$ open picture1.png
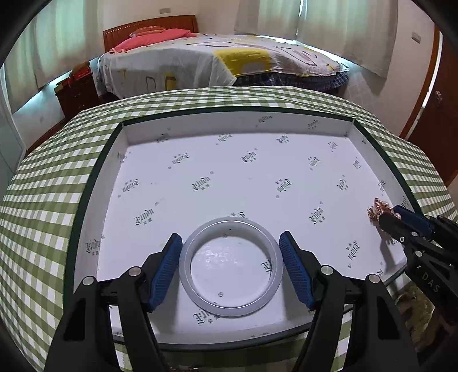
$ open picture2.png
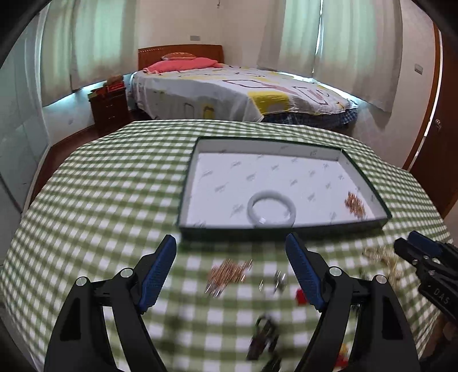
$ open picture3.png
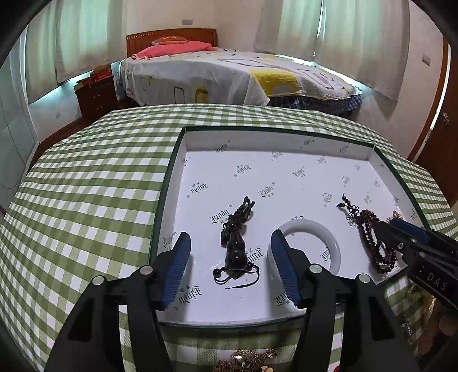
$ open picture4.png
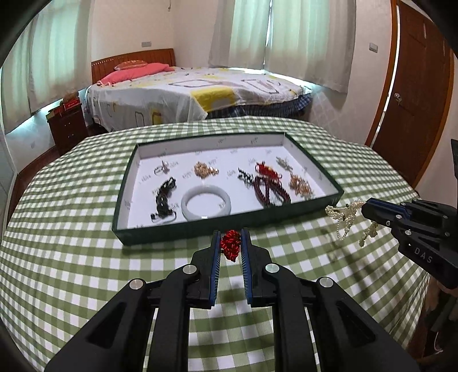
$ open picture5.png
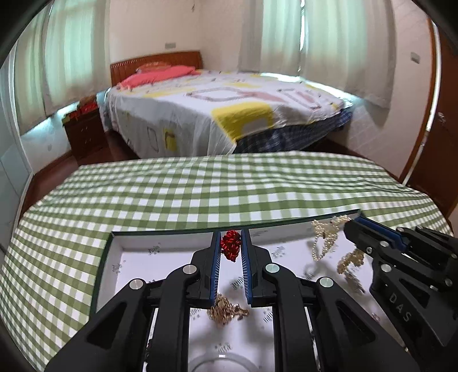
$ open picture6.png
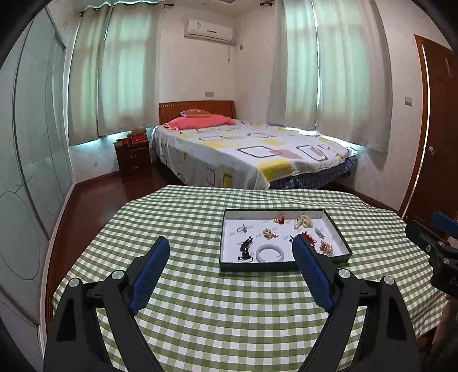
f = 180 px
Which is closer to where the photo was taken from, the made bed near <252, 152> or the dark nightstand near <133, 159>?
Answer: The made bed
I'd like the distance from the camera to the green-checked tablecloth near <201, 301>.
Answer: 29.4 cm
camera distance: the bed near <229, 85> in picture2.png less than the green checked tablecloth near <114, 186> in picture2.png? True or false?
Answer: False
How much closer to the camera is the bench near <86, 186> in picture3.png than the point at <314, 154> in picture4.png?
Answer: 21.7 cm
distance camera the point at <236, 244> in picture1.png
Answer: 12.4 cm
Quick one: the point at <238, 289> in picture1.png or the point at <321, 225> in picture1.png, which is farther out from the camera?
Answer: The point at <321, 225> in picture1.png
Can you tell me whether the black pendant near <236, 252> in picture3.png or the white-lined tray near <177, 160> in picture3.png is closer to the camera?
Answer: The black pendant
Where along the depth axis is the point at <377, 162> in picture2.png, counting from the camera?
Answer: 40.1 cm
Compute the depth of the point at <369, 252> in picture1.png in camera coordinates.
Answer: 11.9 cm
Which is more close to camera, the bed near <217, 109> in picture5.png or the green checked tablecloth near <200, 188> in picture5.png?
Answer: The green checked tablecloth
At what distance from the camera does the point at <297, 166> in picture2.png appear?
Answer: 33.1 cm
